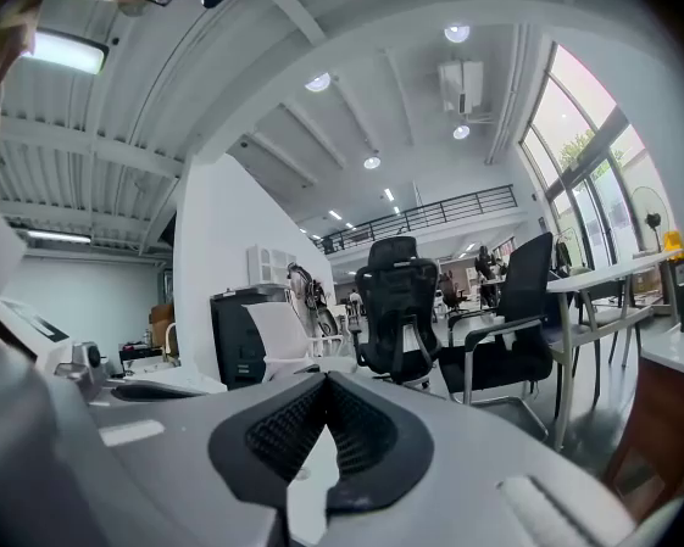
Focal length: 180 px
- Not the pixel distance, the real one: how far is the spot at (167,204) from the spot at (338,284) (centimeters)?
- 636.6 cm
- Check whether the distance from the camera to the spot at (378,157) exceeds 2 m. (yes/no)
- yes
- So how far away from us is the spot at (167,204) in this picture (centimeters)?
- 172.5 cm
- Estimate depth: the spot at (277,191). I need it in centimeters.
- 651.5 cm
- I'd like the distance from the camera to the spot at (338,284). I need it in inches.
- 298.1 in
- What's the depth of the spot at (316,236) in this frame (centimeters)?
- 755.0 cm
